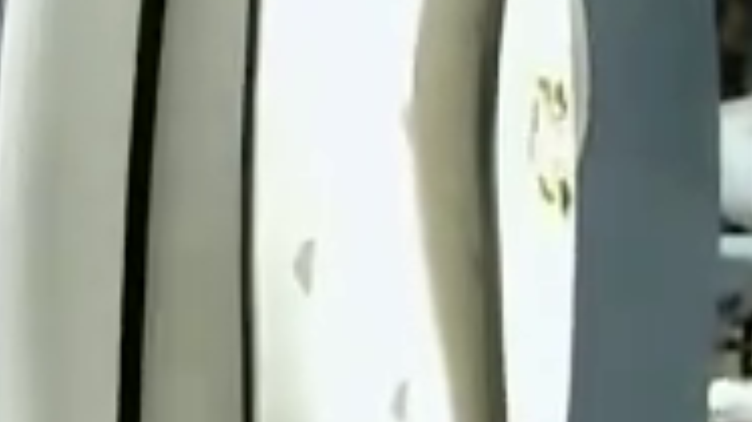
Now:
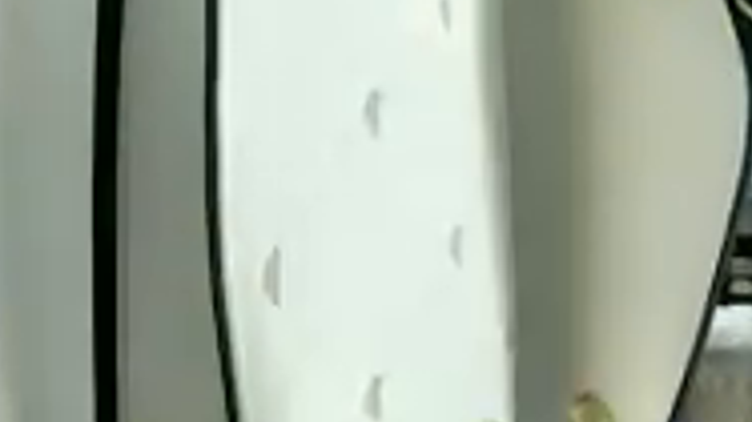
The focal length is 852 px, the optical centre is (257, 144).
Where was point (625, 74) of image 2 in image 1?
moved
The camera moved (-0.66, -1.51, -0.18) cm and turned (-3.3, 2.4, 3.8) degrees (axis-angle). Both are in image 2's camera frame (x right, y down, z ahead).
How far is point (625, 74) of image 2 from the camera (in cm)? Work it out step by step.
Same point in image 1: it moved, so can't triangulate
Depth ≈ 17.2 cm
